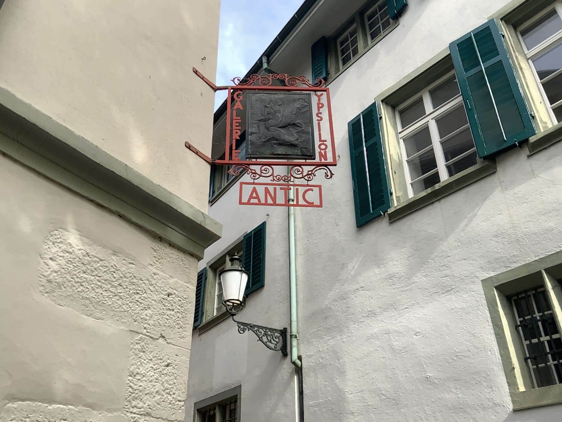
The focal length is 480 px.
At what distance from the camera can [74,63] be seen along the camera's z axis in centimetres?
205

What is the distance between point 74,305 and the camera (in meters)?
1.69

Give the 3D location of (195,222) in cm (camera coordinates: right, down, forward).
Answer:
(-41, 6, 230)

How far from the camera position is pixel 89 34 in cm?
219

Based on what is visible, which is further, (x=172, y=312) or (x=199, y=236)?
(x=199, y=236)

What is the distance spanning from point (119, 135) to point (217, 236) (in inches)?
26.4

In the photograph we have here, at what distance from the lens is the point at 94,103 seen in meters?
2.08

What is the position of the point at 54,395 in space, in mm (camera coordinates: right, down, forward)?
(-726, 591, 1534)

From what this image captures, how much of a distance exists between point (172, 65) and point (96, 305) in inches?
58.1

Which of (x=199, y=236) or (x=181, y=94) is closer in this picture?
(x=199, y=236)

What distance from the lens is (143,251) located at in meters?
2.05

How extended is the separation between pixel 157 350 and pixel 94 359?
0.30 m

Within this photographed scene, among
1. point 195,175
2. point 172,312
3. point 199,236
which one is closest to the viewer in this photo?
point 172,312

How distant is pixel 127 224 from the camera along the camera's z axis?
2015 mm

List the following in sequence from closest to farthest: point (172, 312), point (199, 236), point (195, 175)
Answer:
1. point (172, 312)
2. point (199, 236)
3. point (195, 175)

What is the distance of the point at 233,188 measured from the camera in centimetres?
258

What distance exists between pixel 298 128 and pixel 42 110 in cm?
139

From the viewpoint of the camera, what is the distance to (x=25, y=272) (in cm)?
158

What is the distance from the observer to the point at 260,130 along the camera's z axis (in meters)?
2.77

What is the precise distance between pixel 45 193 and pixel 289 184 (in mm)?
1261

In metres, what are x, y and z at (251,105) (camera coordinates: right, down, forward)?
(-0.18, -0.63, 2.89)

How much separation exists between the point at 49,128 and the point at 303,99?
1.59 metres

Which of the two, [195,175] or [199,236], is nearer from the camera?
[199,236]
